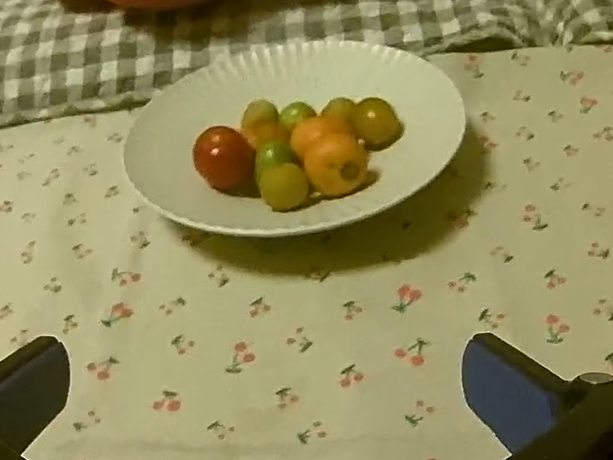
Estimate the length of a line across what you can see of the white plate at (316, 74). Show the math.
True span ~ 20.7 cm
Edges: (124, 163), (465, 114)
Span in pixels = sqrt((465 - 124)**2 + (163 - 114)**2) = 345 px
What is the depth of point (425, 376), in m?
0.273
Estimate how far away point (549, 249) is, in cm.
31.9
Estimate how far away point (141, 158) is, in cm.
39.1
